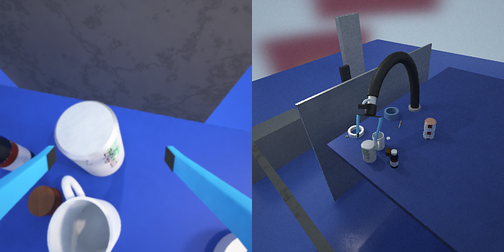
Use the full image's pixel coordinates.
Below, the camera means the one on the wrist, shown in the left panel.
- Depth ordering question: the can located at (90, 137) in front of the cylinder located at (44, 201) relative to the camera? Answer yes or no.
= yes
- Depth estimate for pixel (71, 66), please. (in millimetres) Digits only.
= 747
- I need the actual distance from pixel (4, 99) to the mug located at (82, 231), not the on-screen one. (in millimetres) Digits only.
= 322
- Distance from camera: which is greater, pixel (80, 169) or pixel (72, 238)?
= pixel (80, 169)
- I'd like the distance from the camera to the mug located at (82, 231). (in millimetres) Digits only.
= 224
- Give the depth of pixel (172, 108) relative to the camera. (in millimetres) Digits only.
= 850
